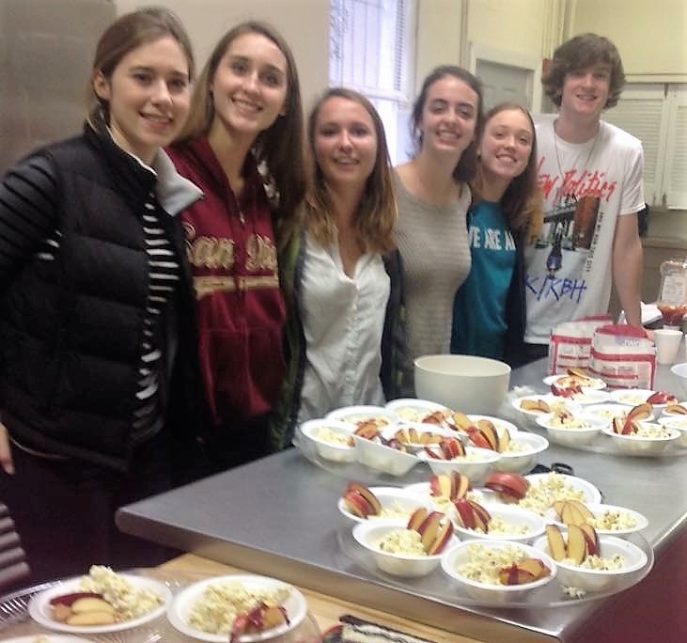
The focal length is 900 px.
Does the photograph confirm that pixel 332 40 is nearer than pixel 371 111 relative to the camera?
No

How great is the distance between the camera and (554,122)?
2873 mm

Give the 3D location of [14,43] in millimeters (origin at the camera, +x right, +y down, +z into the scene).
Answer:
(-764, -645, 2094)

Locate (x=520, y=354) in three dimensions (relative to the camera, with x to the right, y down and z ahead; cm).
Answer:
(53, 10, 268)

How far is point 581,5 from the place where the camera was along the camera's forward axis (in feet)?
19.2

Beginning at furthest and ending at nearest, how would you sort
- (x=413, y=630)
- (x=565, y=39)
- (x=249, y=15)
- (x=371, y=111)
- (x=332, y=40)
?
(x=565, y=39) > (x=332, y=40) > (x=249, y=15) > (x=371, y=111) > (x=413, y=630)

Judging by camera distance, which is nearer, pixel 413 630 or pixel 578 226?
pixel 413 630

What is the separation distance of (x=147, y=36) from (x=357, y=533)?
100 cm

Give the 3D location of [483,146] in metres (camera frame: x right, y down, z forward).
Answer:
(0.39, -0.49, 2.50)

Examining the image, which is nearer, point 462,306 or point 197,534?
point 197,534

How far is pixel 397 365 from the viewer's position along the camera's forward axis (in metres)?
2.12

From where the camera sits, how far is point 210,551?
120cm

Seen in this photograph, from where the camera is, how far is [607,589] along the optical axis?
1.06m

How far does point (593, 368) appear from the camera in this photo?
2.15 m

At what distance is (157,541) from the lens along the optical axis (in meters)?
1.28

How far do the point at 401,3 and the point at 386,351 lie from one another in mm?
2875

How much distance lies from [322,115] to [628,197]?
1195mm

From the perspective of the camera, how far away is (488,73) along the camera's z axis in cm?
519

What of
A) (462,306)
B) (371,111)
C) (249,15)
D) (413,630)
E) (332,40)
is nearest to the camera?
(413,630)

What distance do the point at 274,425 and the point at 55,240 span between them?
2.17 ft

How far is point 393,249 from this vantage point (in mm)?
2105

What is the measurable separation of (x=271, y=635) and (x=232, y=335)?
957 mm

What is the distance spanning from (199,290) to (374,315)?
0.41 m
